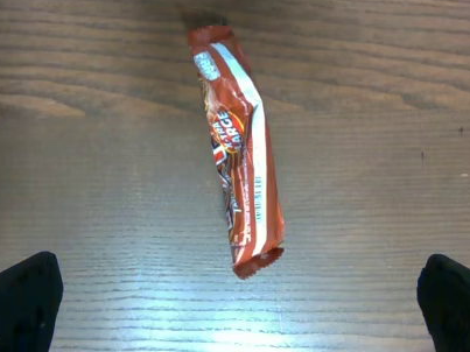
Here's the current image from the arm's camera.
- Looking down the gripper's axis, how far ahead of the tips is the slim orange-red snack wrapper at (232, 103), in cm?
- ~17.1 centimeters.
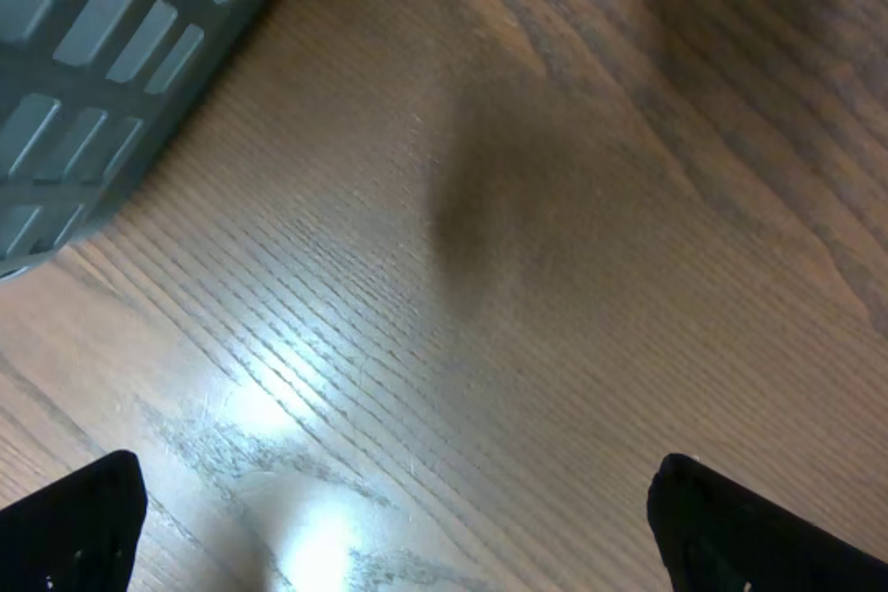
- Looking down the gripper's axis, how far ahead of the tips is the grey basket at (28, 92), in cm?
- ~6.2 centimeters.
